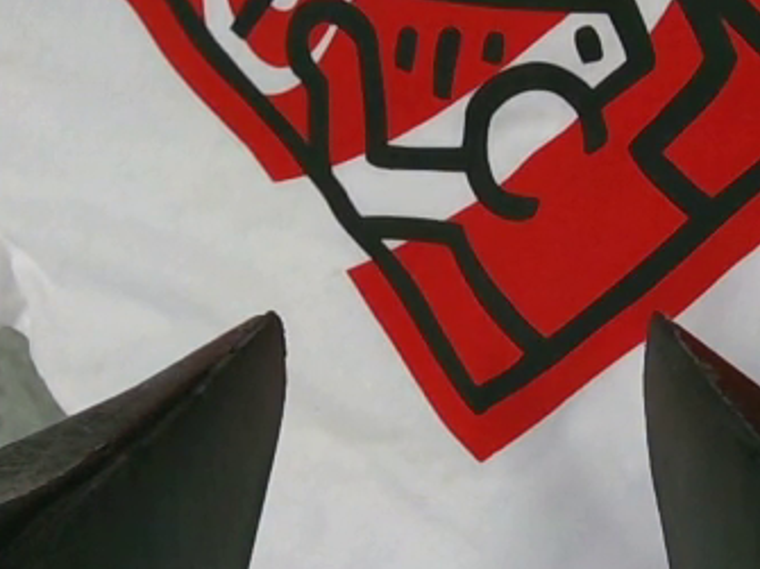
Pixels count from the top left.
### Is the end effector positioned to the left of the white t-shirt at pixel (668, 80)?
yes

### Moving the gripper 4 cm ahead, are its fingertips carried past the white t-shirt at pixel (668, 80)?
no

